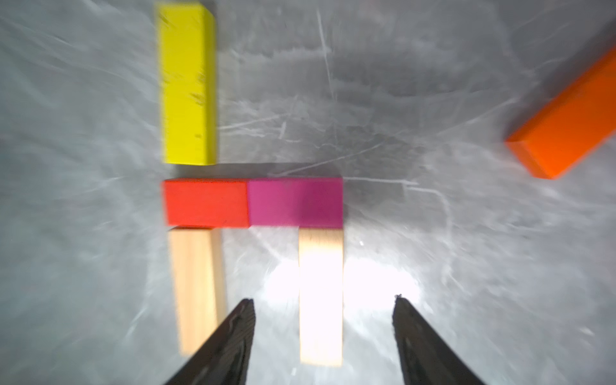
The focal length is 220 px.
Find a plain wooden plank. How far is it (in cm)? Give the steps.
Position in the image: (321, 242)
Opposite edges: (321, 228), (321, 365)
Span in pixels = 365 - 228 = 137 px
True span ≈ 9.2 cm
Distance from the camera = focal length · true span / span in pixels = 220 · 9.2 / 137 = 14.8 cm
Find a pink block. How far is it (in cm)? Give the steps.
Position in the image: (302, 202)
Opposite edges: (248, 203), (342, 203)
Span in pixels = 342 - 248 = 94 px
True span ≈ 6.0 cm
Distance from the camera = focal length · true span / span in pixels = 220 · 6.0 / 94 = 14.0 cm
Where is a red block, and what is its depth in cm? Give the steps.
Position in the image: (202, 202)
Opposite edges: (206, 179), (206, 227)
Span in pixels = 227 - 179 = 48 px
True span ≈ 3.0 cm
Distance from the camera = focal length · true span / span in pixels = 220 · 3.0 / 48 = 13.8 cm
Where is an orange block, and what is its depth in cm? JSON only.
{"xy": [563, 147], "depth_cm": 11.6}
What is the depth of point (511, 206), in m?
0.136
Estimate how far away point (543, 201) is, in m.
0.134
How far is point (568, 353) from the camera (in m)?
0.143
